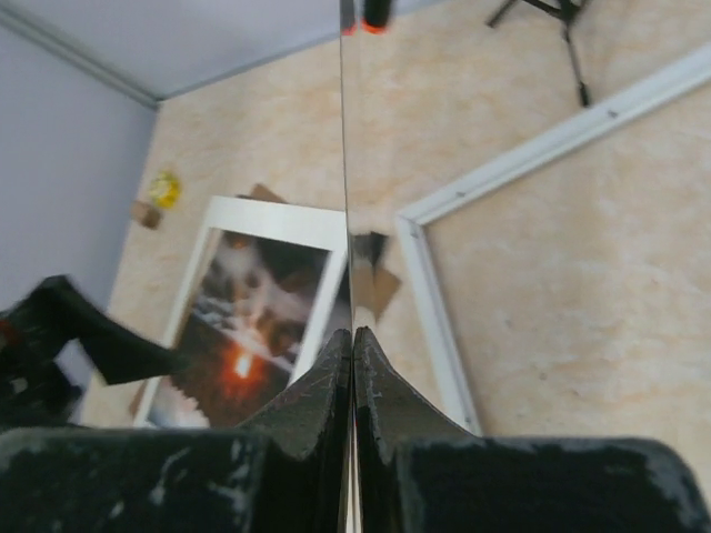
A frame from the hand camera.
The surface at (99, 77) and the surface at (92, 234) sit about 30 cm from each other.
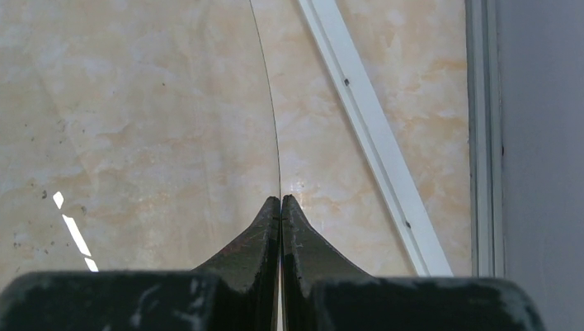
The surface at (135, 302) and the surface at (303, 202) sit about 26 cm from each other.
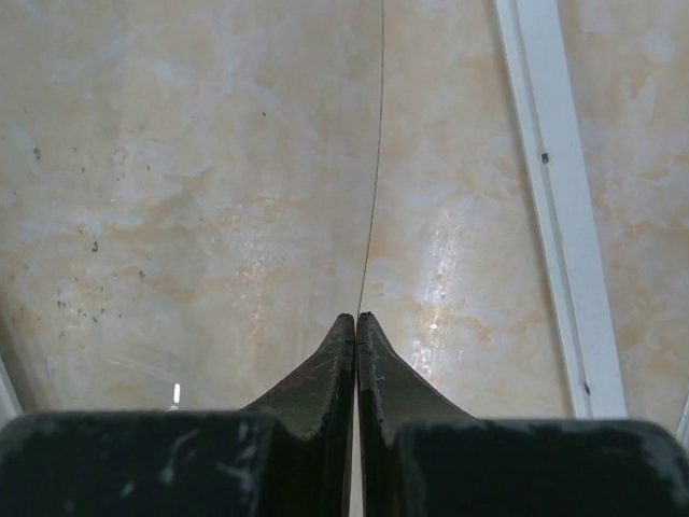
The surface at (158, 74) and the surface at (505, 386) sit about 25 cm from each other.
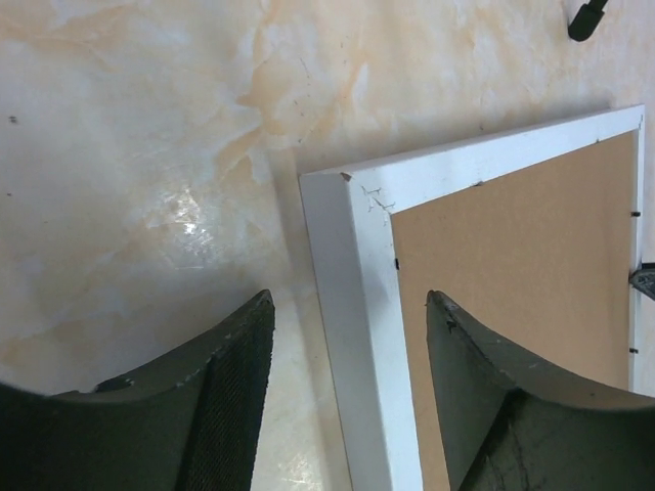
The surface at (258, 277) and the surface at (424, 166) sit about 7 cm from each other.
